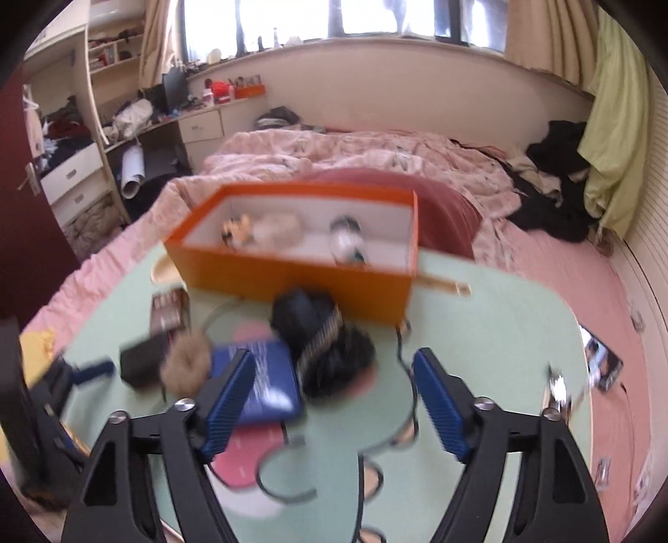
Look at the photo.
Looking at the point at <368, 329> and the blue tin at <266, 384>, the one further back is the point at <368, 329>.
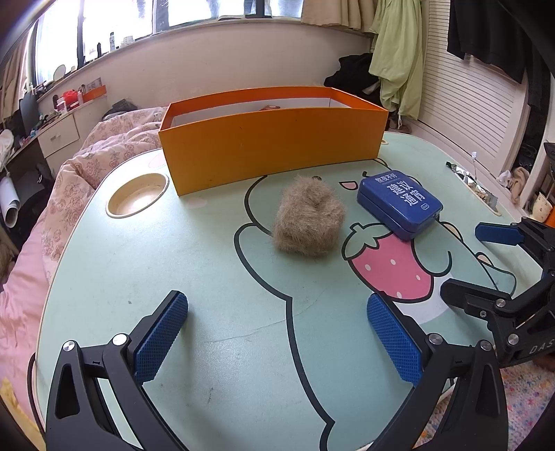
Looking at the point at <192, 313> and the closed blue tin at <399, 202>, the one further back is the closed blue tin at <399, 202>.
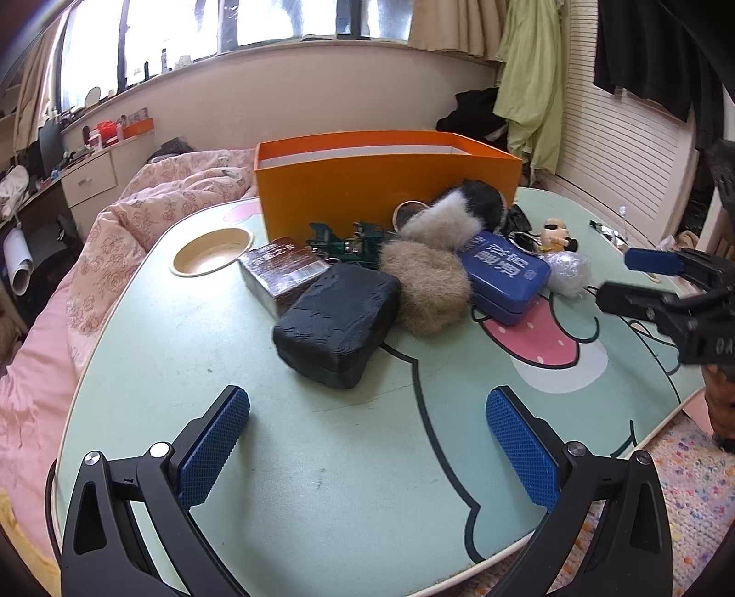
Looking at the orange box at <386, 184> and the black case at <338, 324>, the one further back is the orange box.
